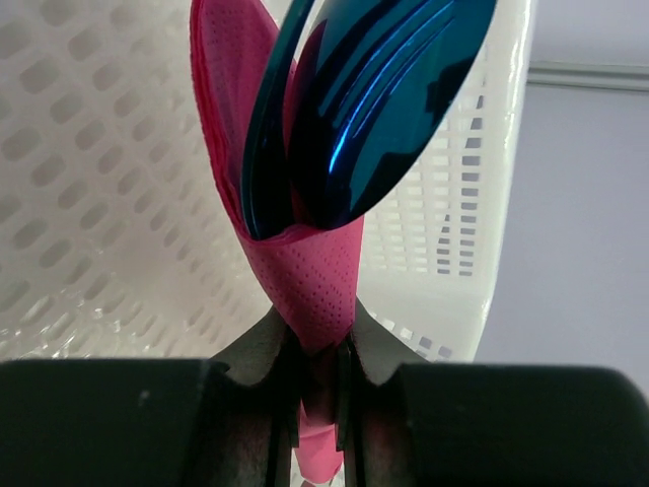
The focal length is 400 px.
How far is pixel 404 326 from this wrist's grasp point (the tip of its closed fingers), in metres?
0.166

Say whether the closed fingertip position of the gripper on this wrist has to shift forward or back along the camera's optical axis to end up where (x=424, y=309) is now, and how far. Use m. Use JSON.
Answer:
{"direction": "forward", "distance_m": 0.145}

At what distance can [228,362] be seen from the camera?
7.8 cm

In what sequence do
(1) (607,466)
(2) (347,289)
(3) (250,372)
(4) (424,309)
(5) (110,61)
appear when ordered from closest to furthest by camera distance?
(1) (607,466) → (3) (250,372) → (2) (347,289) → (5) (110,61) → (4) (424,309)

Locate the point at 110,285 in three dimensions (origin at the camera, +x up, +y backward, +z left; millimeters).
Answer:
(-15, -146, 79)

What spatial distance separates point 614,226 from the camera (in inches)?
23.32

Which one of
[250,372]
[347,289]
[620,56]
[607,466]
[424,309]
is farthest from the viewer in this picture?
[620,56]

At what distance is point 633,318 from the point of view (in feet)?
1.897

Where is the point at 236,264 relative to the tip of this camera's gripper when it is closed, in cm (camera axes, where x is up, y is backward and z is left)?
(0.9, -5.6, 4.2)

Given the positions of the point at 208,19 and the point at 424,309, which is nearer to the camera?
the point at 208,19

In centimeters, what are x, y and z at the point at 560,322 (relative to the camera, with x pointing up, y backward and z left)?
(-12.0, -62.2, -37.0)

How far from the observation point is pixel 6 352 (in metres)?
0.121

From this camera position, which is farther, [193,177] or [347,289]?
[193,177]

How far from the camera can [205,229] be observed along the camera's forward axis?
0.180 m

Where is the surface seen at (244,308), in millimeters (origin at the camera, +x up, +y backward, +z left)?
(-35, -221, 45)

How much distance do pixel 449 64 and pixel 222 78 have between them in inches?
1.73

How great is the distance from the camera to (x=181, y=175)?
0.526 ft

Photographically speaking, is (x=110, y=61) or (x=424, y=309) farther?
(x=424, y=309)

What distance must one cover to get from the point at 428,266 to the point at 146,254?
0.187m

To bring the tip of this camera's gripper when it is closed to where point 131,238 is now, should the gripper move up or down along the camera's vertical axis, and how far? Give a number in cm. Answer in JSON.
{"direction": "up", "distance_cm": 2.1}

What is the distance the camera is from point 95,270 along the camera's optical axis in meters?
0.139

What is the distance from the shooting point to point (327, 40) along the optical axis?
72mm

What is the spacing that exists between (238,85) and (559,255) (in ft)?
2.200

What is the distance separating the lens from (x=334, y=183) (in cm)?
8.1

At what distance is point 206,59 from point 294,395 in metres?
0.078

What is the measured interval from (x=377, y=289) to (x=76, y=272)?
218 mm
